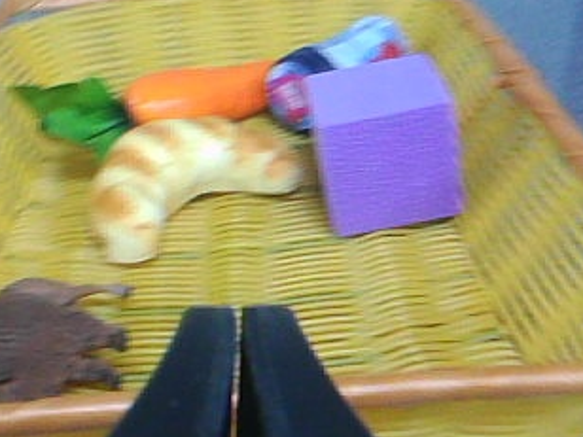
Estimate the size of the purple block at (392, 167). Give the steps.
Actual size ≈ 7.8 cm
Edges: (373, 64), (403, 224)
Size in the image = √((403 − 373)² + (224 − 64)²) = 163 px
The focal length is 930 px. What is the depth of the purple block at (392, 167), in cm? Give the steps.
Distance from the camera = focal length × actual size ÷ size in the image = 930 × 7.8 ÷ 163 = 44.5 cm
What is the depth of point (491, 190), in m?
0.422
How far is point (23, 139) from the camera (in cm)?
49.8
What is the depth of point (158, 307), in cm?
39.1
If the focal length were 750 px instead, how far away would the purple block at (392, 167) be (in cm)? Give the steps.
Distance from the camera = focal length × actual size ÷ size in the image = 750 × 7.8 ÷ 163 = 35.9 cm
